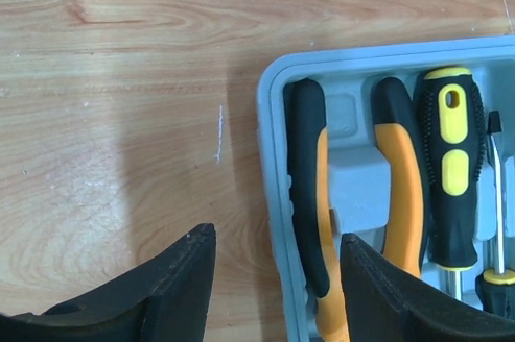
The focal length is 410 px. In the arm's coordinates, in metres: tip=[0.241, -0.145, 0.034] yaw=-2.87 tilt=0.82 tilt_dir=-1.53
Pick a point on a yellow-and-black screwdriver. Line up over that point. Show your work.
Yellow-and-black screwdriver: at (451, 180)
Where the gripper would land: (274, 237)
Gap right in the picture ≈ 0.069 m
Gap up in the picture ≈ 0.022 m
Picture right, in the arm's axes = (cos(yaw), sin(yaw)) = (cos(-2.87), sin(-2.87)) = (-0.963, -0.268)
Picture up, in the arm's axes = (-sin(yaw), cos(yaw)) = (0.268, -0.963)
Move = gap right × picture right + gap up × picture up = 0.069 × (-0.963, -0.268) + 0.022 × (0.268, -0.963) = (-0.061, -0.040) m
New position = tip + move = (0.241, -0.145) + (-0.061, -0.040) = (0.180, -0.185) m
Length of the move = √((-0.061)² + (-0.040)²) = 0.073 m
Lined up to begin with (within 0.02 m)? 0.073 ≥ 0.02, so no
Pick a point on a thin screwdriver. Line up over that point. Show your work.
Thin screwdriver: at (496, 200)
Where the gripper would land: (274, 237)
Gap right in the picture ≈ 0.098 m
Gap up in the picture ≈ 0.014 m
Picture right, in the arm's axes = (cos(yaw), sin(yaw)) = (cos(-2.87), sin(-2.87)) = (-0.963, -0.268)
Picture up, in the arm's axes = (-sin(yaw), cos(yaw)) = (0.268, -0.963)
Move = gap right × picture right + gap up × picture up = 0.098 × (-0.963, -0.268) + 0.014 × (0.268, -0.963) = (-0.091, -0.040) m
New position = tip + move = (0.241, -0.145) + (-0.091, -0.040) = (0.150, -0.185) m
Length of the move = √((-0.091)² + (-0.040)²) = 0.099 m
Lined up to begin with (within 0.02 m)? 0.099 ≥ 0.02, so no
